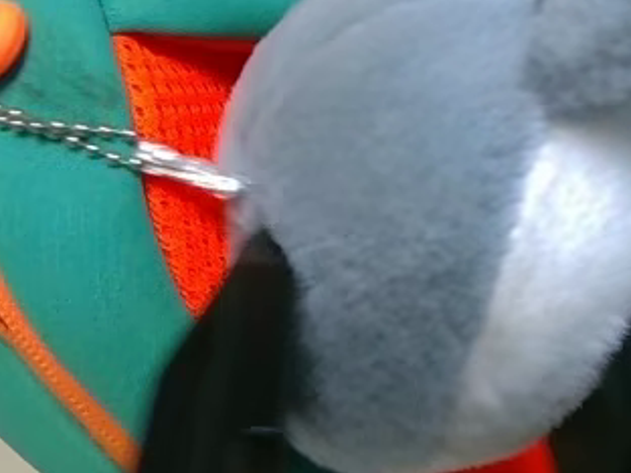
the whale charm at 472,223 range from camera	84 mm.
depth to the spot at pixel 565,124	81 mm.
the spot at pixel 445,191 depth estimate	85 mm.
